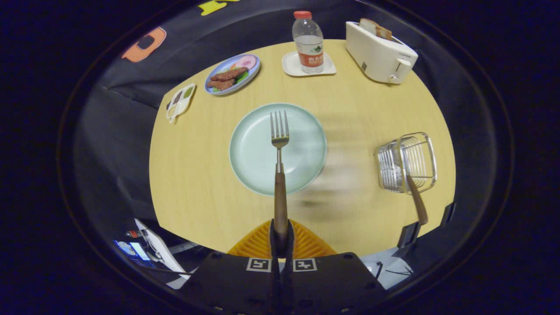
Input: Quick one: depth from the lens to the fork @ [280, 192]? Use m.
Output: 0.136 meters
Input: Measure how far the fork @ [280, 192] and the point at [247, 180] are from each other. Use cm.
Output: 17.3 centimeters
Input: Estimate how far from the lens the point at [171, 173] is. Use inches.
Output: 14.9 inches
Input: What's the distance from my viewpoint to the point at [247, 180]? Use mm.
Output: 292 millimeters
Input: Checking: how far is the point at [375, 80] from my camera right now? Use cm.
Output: 25.5 centimeters
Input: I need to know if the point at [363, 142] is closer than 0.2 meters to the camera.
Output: No
